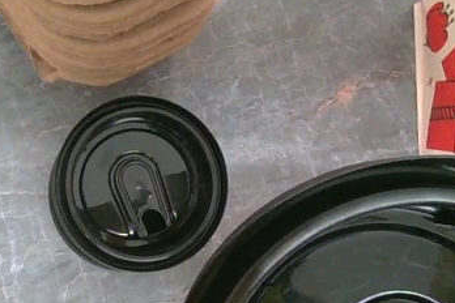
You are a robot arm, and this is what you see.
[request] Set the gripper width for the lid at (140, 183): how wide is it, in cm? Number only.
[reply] 9.2
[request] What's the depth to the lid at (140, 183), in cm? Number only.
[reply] 27.6
